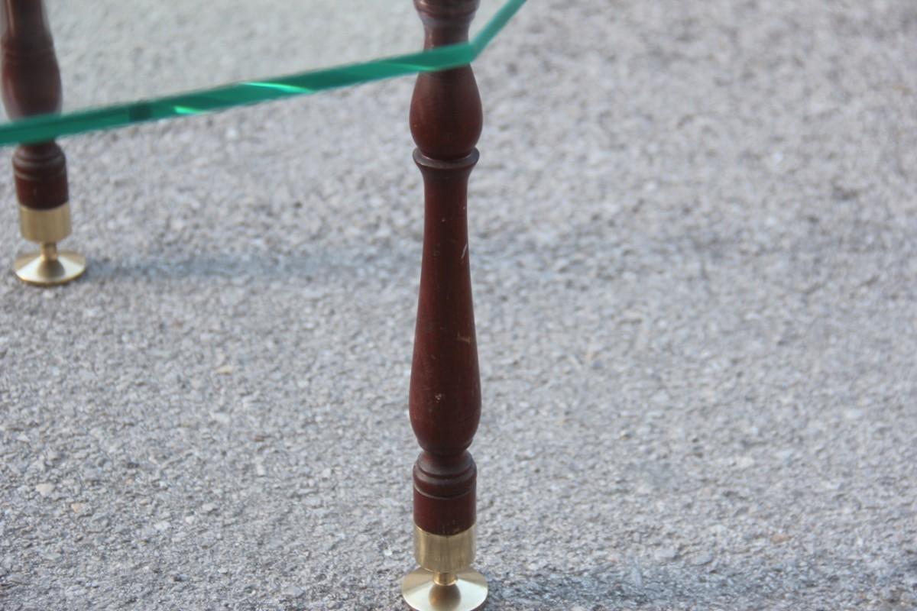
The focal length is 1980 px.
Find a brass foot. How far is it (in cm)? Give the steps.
Pixel: (49, 253)
Opposite edges: (42, 210), (52, 285)
Size in pixels = sqrt((52 - 42)^2 + (285 - 210)^2) = 76 px
Physical size ≈ 4.5 cm
Depth = focal length * physical size / size in pixels = 1980 * 4.5 / 76 = 117.2 cm
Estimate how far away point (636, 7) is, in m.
1.498
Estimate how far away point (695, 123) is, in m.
1.351
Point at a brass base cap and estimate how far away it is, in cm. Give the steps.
Pixel: (50, 269)
Opposite edges: (13, 270), (85, 266)
Size in pixels = sqrt((85 - 13)^2 + (270 - 266)^2) = 72 px
Physical size ≈ 4.3 cm
Depth = focal length * physical size / size in pixels = 1980 * 4.3 / 72 = 118.2 cm
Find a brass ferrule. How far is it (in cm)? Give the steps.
Pixel: (444, 550)
Opposite edges: (413, 550), (474, 551)
Size in pixels = sqrt((474 - 413)^2 + (551 - 550)^2) = 61 px
Physical size ≈ 2.8 cm
Depth = focal length * physical size / size in pixels = 1980 * 2.8 / 61 = 90.9 cm
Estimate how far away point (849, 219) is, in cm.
125.2
